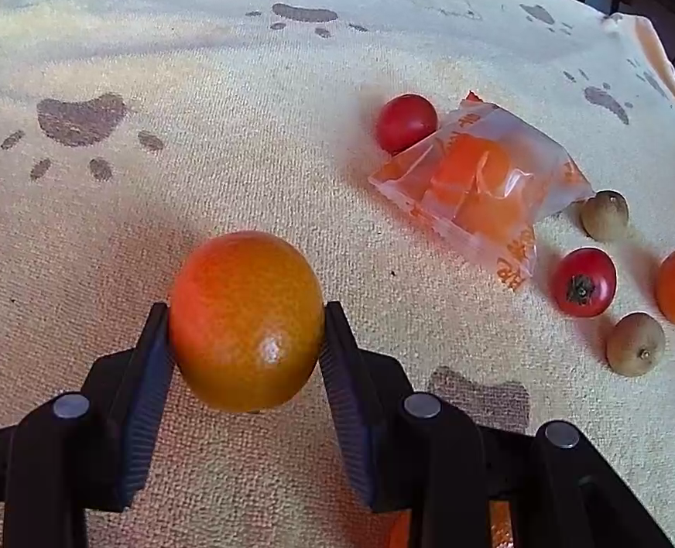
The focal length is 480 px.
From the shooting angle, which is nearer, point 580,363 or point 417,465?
point 417,465

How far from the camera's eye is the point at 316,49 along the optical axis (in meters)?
0.239

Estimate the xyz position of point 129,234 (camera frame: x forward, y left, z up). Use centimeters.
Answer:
(15.5, 7.2, 1.3)

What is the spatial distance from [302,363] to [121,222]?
92 millimetres

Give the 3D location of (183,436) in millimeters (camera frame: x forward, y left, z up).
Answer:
(123, 41, -46)

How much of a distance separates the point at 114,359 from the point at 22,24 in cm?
23.4

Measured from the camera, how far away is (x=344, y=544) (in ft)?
0.386

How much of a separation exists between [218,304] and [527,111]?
0.822ft

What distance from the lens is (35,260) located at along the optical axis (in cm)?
13.7

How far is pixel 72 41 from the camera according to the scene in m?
0.204

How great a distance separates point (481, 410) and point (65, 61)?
0.245 m

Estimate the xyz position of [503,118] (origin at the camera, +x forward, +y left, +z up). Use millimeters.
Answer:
(179, -70, 60)

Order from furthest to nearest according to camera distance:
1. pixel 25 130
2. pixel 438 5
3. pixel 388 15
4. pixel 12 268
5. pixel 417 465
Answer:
1. pixel 438 5
2. pixel 388 15
3. pixel 25 130
4. pixel 12 268
5. pixel 417 465

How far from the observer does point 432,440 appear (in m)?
0.075

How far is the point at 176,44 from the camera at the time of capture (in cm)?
22.1

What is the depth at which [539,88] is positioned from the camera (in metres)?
0.295

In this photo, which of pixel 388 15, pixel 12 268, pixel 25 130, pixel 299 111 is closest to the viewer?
pixel 12 268

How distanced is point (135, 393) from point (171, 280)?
76 millimetres

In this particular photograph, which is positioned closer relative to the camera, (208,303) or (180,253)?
(208,303)

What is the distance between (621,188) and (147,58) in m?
0.289

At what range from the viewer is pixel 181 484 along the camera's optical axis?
115 millimetres

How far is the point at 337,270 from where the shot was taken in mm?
171

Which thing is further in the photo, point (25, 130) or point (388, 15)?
point (388, 15)
